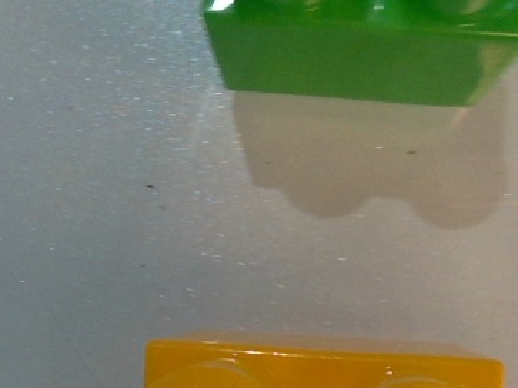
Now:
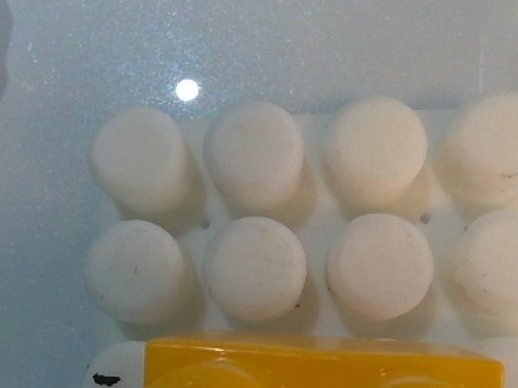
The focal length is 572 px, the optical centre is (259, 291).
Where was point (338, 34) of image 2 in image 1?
out of view
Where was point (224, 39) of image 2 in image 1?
out of view
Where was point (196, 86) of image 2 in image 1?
out of view
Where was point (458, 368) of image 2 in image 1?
moved
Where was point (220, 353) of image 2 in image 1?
moved
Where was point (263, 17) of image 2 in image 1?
out of view
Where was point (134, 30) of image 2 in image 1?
out of view
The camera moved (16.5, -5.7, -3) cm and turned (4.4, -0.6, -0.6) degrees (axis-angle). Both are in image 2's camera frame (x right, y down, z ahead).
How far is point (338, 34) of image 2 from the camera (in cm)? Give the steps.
In image 1: out of view, so can't triangulate
Estimated depth ≈ 17.8 cm
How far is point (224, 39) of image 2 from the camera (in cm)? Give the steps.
In image 1: out of view, so can't triangulate
Estimated depth ≈ 18.2 cm
